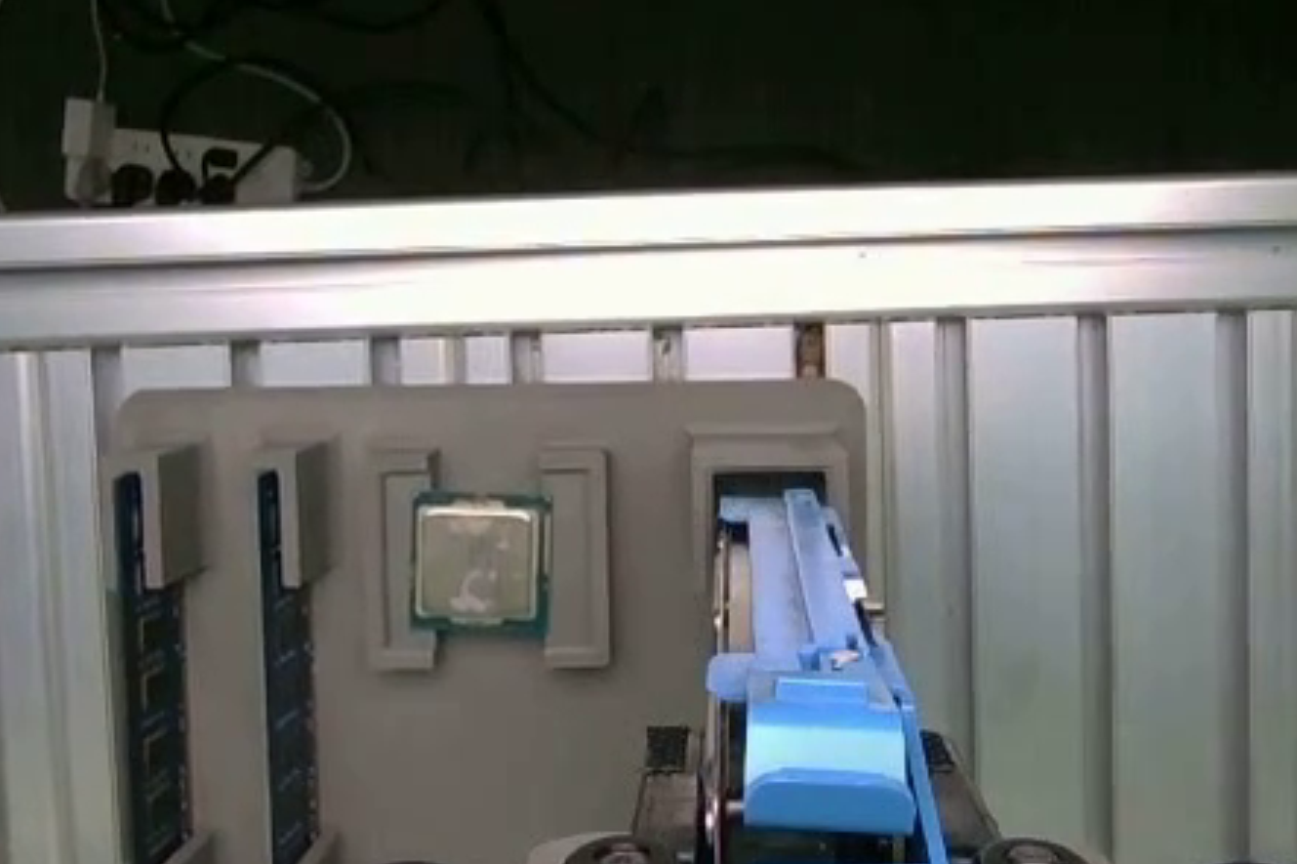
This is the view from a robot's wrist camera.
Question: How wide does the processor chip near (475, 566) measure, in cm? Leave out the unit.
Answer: 3.6

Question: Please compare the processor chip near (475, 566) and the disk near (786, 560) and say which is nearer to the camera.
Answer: disk

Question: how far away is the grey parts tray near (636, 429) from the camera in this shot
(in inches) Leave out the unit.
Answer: 12.6

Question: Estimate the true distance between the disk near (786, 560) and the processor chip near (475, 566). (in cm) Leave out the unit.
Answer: 13.4

